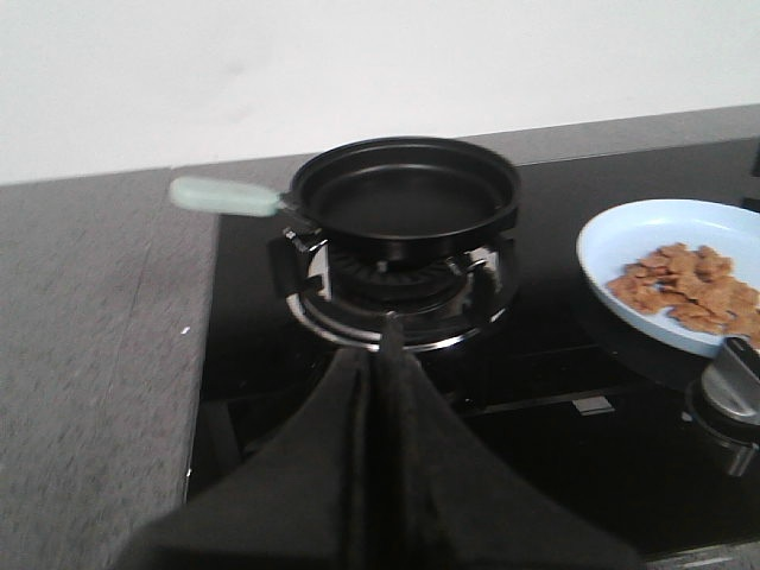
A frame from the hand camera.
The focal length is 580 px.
How long is the pale green handle in actual size in cm? Round it. Leave out the unit. -> 7
